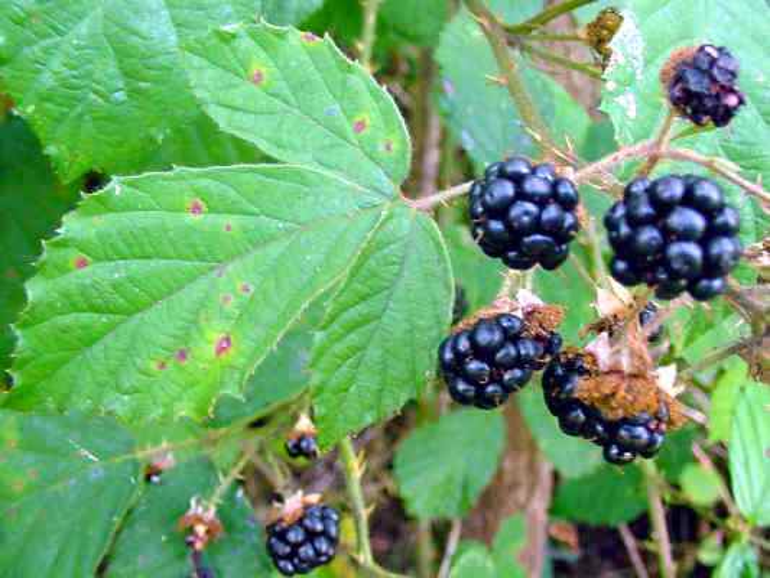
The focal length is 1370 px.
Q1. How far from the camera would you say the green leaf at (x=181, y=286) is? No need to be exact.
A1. It's roughly 21 cm from the lens.

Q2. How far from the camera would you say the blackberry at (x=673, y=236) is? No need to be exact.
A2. It's roughly 18 cm from the lens.

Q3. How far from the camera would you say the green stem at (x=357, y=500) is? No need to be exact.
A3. It's roughly 28 cm from the lens.

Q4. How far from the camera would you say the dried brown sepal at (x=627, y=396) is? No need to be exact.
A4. It's roughly 19 cm from the lens.

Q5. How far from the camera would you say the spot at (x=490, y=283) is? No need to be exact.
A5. It's roughly 34 cm from the lens.

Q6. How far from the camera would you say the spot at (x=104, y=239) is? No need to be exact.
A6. It's roughly 21 cm from the lens.

